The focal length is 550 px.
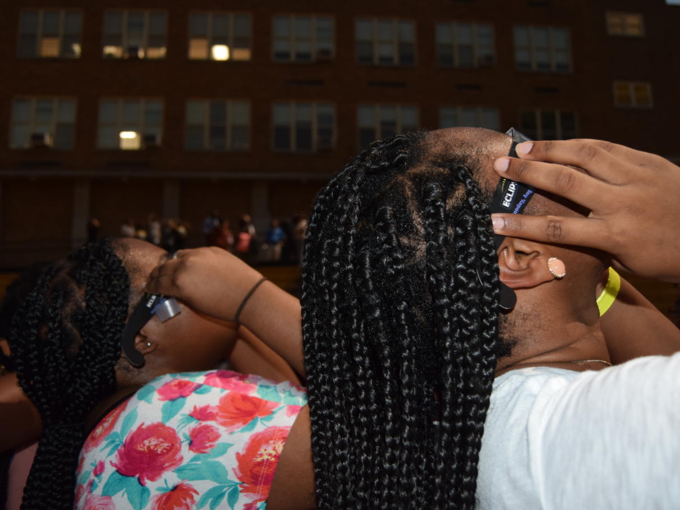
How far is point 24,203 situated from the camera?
20217 millimetres

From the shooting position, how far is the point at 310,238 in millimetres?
1284

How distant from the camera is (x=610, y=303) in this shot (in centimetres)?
150

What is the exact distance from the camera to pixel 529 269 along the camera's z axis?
1115mm

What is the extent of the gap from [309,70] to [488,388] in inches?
859

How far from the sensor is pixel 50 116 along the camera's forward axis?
2048 centimetres

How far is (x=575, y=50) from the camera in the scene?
23536 millimetres

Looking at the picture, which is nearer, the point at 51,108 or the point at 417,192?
the point at 417,192

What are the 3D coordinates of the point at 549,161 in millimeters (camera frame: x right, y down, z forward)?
(397, -177, 1060)

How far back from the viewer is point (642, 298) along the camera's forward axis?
5.20ft

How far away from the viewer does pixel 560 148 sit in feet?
3.28

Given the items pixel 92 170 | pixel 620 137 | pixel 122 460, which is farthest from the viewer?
pixel 620 137

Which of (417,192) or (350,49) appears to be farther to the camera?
(350,49)

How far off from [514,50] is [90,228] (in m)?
18.0

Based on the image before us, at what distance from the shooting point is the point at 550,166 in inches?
39.3

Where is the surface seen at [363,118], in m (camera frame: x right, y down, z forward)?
(0.93, -5.39, 21.60)

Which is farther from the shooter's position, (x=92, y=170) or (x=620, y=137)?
(x=620, y=137)

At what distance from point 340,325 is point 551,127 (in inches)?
956

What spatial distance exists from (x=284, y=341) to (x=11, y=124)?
2310 cm

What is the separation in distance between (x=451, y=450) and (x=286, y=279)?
1381 centimetres

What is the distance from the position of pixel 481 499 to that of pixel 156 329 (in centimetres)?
127

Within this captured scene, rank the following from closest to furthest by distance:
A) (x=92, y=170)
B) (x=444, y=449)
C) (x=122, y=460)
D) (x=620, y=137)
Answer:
(x=444, y=449), (x=122, y=460), (x=92, y=170), (x=620, y=137)

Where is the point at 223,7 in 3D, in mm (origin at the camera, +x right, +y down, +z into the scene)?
(-4601, -9769, 21326)
